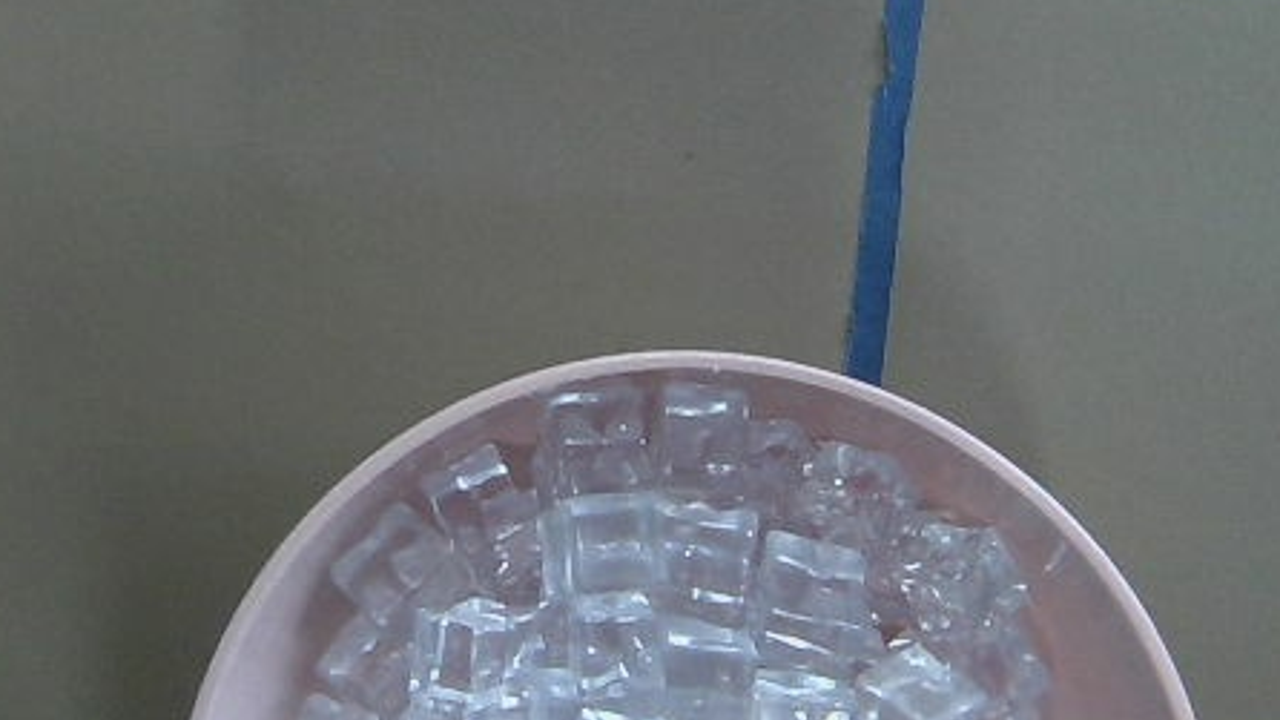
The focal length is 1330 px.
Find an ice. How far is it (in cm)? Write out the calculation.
Position in the image: (707, 540)
Edge pixels: (695, 613), (710, 508)
Size in pixels = sqrt((710 - 695)**2 + (613 - 508)**2) = 106 px
Actual size ~ 2.3 cm
Distance = focal length * actual size / size in pixels = 1330 * 2.3 / 106 = 28.9 cm
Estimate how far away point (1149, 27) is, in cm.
35.0
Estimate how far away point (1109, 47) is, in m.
0.350
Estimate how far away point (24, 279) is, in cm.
36.1
